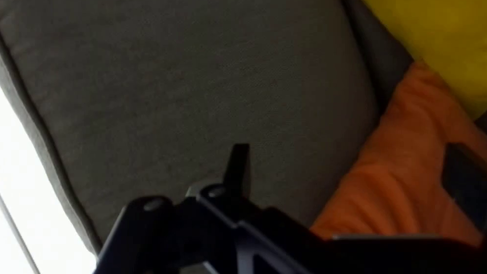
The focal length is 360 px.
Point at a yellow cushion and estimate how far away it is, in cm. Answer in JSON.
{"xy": [478, 4], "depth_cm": 44.9}
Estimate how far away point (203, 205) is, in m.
0.111
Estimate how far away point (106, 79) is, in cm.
37.2
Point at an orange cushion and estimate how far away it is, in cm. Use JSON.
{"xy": [391, 176], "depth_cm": 41.0}
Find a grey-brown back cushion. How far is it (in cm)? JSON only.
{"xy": [185, 53], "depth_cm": 40.7}
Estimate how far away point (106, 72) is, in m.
0.372
